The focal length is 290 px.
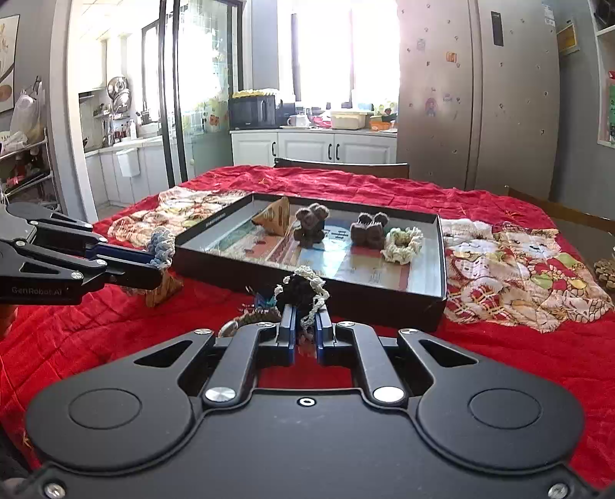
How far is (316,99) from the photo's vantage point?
7.500ft

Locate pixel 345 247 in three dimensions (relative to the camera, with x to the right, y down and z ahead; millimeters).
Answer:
(53, 7, 384)

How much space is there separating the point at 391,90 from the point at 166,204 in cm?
202.1

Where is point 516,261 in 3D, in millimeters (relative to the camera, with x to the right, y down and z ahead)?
(312, 30, 339)

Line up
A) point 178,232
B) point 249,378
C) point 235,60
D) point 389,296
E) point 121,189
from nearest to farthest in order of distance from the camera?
point 249,378
point 389,296
point 178,232
point 235,60
point 121,189

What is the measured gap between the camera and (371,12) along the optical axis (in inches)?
67.77

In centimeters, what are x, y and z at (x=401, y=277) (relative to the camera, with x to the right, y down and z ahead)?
(10.9, 4.1, 31.3)

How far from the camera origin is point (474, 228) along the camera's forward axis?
1.404 ft

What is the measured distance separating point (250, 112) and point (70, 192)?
147.5 centimetres

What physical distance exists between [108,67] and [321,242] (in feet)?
14.264

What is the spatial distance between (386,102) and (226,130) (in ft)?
4.444

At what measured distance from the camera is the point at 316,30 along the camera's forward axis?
199.8 cm

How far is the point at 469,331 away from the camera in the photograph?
23.0 centimetres

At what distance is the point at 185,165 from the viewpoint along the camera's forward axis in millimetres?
1977

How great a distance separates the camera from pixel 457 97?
45.61 inches

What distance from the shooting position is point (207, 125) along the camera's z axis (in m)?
2.108

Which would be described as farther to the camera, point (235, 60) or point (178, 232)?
point (235, 60)

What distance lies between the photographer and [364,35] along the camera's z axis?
1853 mm

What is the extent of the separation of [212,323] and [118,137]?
401.6 cm

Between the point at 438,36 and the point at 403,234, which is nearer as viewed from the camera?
the point at 403,234

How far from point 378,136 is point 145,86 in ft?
10.716

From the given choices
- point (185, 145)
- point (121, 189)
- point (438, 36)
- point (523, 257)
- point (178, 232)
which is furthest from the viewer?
point (121, 189)

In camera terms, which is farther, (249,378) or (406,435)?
(249,378)
